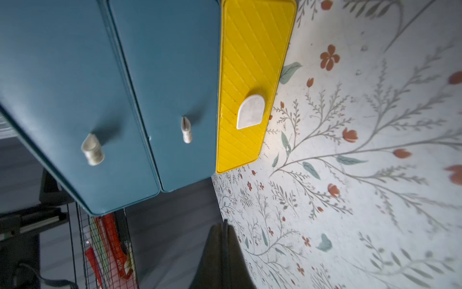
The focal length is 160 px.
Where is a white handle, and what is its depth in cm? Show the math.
Location: (186, 131)
Edges: (185, 116), (187, 143)
Apparent span = sqrt((187 - 185)^2 + (143 - 116)^2) = 27 px
Real span ≈ 2.4 cm
Depth = focal length * real span / apparent span = 160 * 2.4 / 27 = 14.2 cm
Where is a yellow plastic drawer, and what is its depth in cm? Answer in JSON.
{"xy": [257, 22], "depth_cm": 13.3}
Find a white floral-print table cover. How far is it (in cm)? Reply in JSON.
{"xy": [342, 211], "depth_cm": 14.7}
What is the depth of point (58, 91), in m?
0.106
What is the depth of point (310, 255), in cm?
19.8
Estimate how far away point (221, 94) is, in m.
0.157
